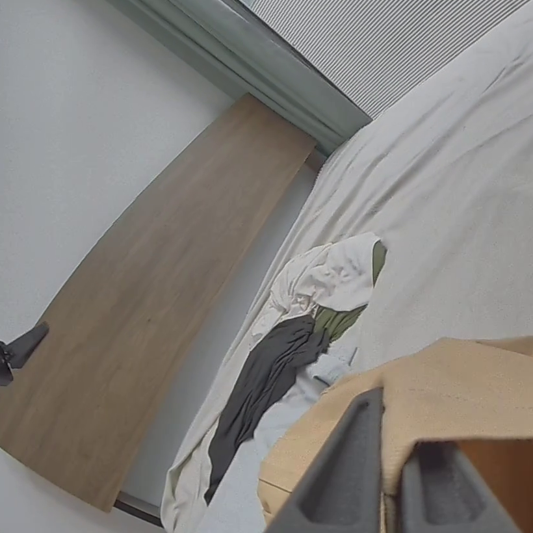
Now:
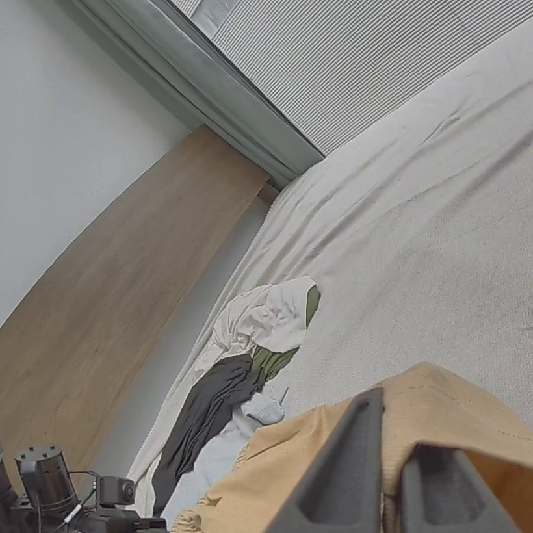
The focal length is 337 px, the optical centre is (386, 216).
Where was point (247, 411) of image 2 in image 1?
[313, 374]
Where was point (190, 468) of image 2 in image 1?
[250, 435]
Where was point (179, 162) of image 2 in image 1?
[224, 131]
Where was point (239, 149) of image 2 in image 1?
[285, 115]
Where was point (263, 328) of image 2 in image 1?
[325, 287]
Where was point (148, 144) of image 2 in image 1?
[192, 116]
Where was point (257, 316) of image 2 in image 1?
[317, 276]
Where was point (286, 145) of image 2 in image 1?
[333, 109]
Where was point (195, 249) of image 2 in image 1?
[246, 217]
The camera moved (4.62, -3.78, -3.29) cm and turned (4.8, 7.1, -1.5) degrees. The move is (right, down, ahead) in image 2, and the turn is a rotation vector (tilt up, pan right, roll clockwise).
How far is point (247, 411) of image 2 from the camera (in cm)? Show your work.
Same point in image 1: (313, 374)
Lens distortion: too large to triangulate
Depth ≈ 41.7 cm
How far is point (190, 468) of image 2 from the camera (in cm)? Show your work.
Same point in image 1: (250, 435)
Lens distortion: too large to triangulate
Depth ≈ 41.1 cm
